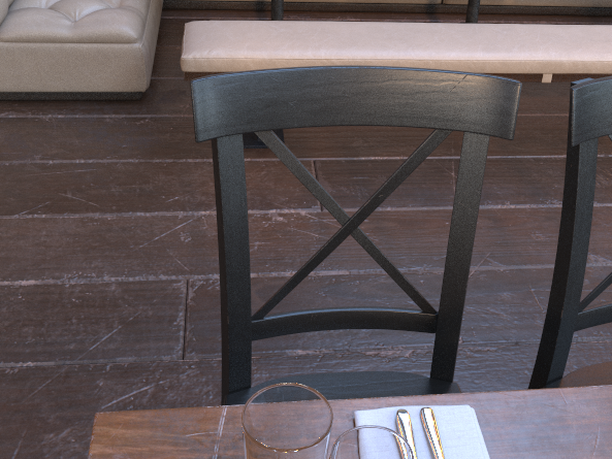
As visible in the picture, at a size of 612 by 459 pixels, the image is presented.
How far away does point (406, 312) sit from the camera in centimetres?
155

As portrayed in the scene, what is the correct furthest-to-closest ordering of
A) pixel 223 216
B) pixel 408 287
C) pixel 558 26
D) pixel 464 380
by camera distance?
1. pixel 558 26
2. pixel 464 380
3. pixel 408 287
4. pixel 223 216

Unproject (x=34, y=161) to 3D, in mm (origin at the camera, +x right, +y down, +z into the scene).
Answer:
(-884, -226, 3062)

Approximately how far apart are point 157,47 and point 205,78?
2683 mm

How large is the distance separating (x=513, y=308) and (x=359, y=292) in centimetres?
42

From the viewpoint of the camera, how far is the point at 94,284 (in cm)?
254

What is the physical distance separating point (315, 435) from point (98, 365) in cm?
139

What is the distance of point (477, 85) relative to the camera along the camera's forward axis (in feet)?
4.34

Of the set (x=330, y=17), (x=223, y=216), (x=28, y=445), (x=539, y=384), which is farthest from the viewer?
(x=330, y=17)

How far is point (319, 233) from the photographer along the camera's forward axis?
2762mm

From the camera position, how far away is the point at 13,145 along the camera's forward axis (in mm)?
3139

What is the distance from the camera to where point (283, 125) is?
4.39 ft

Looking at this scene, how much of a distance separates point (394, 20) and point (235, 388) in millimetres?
2989

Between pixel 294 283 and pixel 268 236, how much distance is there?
1256 mm

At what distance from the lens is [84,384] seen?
223 centimetres

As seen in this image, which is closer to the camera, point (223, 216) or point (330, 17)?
point (223, 216)

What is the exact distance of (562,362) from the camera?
1586 mm

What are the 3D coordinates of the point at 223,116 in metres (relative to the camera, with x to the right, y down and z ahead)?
(-0.12, -0.16, 1.30)

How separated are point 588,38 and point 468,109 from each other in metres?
1.96

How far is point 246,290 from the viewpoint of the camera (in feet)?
4.80

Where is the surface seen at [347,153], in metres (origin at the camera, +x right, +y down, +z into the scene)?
(0.14, -0.27, 3.17)

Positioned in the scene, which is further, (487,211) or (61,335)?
(487,211)

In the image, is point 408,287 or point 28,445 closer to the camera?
point 408,287
